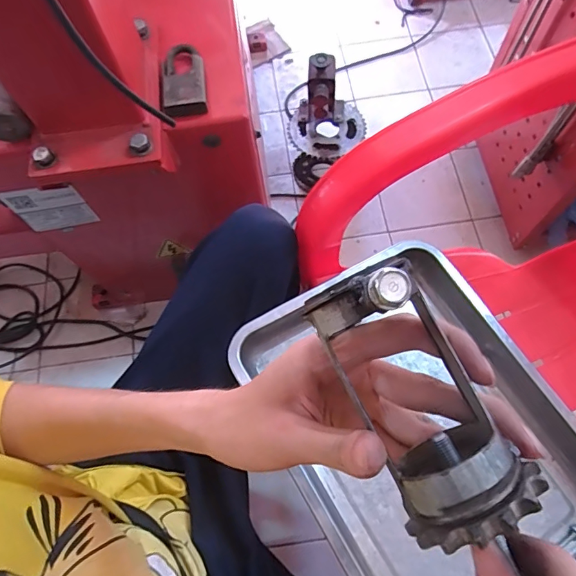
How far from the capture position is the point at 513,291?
0.599 meters

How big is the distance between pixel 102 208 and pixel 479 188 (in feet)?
2.888

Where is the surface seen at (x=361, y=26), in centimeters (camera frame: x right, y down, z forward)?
(21.6, -77.4, 133.1)

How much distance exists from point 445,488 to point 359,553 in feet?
1.146

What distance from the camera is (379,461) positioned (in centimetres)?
17.2

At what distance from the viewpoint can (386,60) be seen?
50.35 inches

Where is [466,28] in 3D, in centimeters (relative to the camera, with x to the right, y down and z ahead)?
(51.9, -75.5, 130.8)

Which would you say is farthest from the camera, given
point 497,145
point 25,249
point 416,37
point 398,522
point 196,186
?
point 416,37

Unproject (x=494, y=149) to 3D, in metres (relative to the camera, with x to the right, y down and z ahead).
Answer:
(0.452, -0.302, 0.985)

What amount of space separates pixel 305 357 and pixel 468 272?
458 mm

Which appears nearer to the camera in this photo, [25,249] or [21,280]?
[25,249]

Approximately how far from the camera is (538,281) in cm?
59.1

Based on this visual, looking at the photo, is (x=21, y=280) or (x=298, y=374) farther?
(x=21, y=280)

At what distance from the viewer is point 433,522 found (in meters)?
0.170

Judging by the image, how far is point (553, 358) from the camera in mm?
578

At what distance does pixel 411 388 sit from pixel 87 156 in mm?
465

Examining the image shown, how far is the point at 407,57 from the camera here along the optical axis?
4.227 ft

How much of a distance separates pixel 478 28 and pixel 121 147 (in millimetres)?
1246

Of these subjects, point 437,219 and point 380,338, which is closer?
point 380,338

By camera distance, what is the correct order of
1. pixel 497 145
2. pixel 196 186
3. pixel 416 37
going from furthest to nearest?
pixel 416 37 > pixel 497 145 > pixel 196 186

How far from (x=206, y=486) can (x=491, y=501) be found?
0.412 meters

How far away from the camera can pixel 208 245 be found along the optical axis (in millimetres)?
511

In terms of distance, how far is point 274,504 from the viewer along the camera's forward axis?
33.35 inches
